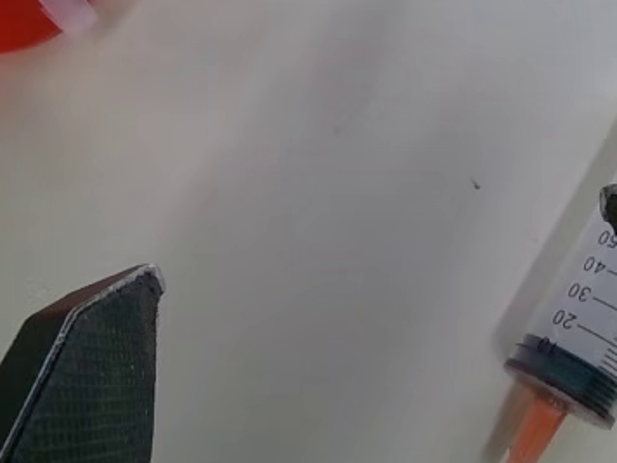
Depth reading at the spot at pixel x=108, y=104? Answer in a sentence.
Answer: That's 25.3 cm.
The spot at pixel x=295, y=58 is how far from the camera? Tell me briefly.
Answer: Around 25.7 cm.
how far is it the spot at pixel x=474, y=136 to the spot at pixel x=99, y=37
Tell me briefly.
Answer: About 14.4 cm.
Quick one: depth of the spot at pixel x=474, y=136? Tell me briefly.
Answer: Close to 25.0 cm.
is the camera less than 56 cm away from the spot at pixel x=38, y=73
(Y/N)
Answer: Y
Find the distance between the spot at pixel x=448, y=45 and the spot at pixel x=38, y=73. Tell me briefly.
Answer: About 15.3 cm.
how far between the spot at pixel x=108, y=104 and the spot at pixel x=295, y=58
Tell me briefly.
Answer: 7.1 cm
